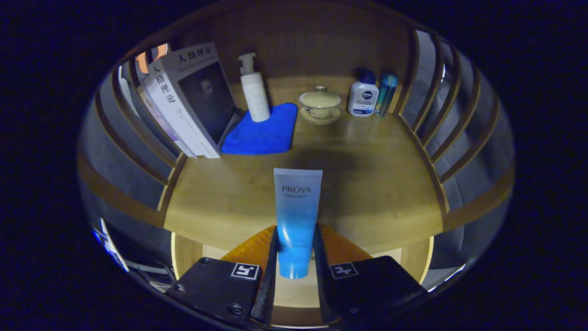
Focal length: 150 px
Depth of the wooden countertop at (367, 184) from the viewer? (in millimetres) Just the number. 207
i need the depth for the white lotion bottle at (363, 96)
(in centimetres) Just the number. 25.4
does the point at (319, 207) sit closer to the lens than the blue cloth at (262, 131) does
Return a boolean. true
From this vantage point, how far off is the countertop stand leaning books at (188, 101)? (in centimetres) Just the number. 15.4
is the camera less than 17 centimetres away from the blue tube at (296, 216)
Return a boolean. true
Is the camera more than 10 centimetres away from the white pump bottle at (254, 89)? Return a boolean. true
